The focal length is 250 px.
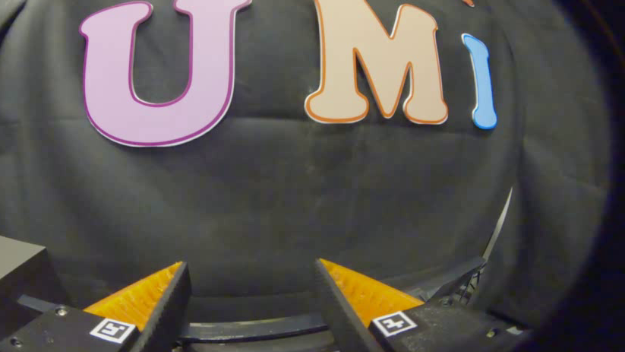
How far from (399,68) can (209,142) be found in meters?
0.365

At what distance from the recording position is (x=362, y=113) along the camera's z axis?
1.295 feet

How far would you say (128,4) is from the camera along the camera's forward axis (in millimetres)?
234

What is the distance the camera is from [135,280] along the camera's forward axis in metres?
0.341

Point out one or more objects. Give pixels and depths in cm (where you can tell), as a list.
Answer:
- black cloth wall (248, 203): 37.4 cm
- washing machine (255, 348)

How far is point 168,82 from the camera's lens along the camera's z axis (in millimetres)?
297

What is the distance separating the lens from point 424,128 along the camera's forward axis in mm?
453

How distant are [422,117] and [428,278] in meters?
0.459

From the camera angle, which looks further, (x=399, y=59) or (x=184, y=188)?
(x=399, y=59)

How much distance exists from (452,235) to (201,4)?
0.771 metres

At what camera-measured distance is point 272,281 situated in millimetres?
420

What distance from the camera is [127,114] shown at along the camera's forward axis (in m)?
0.286

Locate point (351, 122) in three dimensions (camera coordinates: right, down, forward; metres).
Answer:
(0.067, -0.098, 0.392)

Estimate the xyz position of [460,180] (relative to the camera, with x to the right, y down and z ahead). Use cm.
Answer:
(36.3, 1.5, 52.5)

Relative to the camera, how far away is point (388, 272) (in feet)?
1.646

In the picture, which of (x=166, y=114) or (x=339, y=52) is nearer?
(x=166, y=114)

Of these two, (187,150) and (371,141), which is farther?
(371,141)

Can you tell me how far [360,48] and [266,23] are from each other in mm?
163
